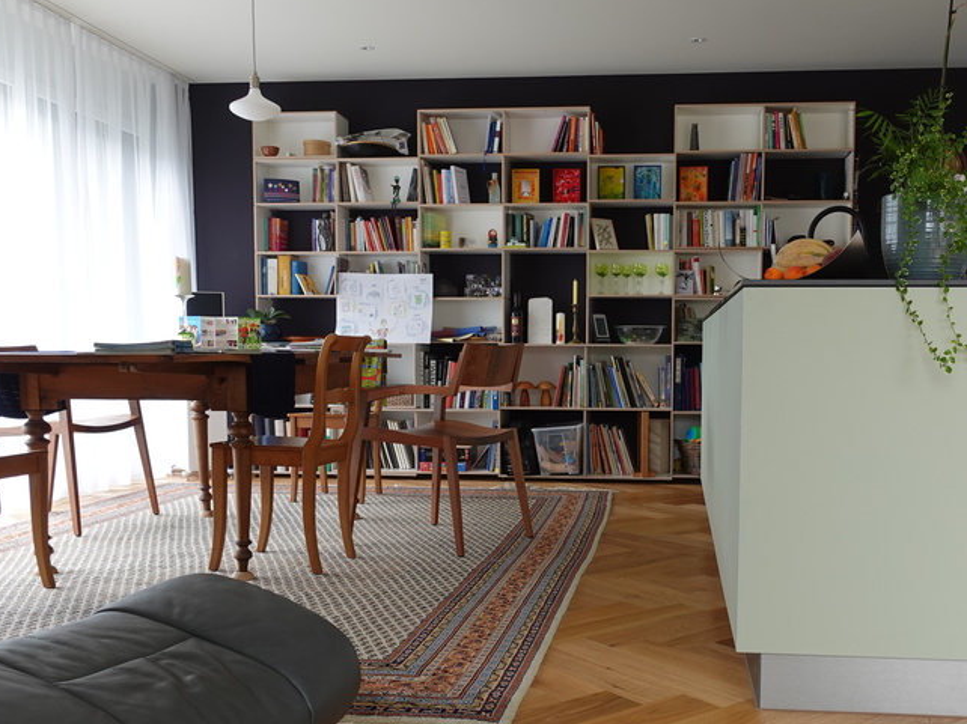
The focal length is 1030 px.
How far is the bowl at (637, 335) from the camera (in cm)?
633.3
